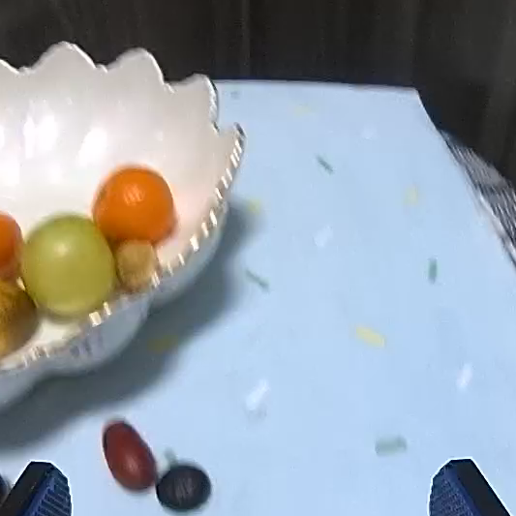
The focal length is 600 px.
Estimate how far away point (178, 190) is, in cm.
32.5
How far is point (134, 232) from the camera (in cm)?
29.5
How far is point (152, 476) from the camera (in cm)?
23.0
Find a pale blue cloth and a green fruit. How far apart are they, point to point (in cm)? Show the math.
Pale blue cloth: pixel (361, 338), depth ≈ 28.3 cm
Green fruit: pixel (65, 264), depth ≈ 26.2 cm
Offset in the image plane ≈ 14.2 cm
Depth offset = 28.3 − 26.2 = 2.1 cm
Total distance = √(offset in the image plane² + depth offset²) = √(14.2² + 2.1²) = 14.4 cm
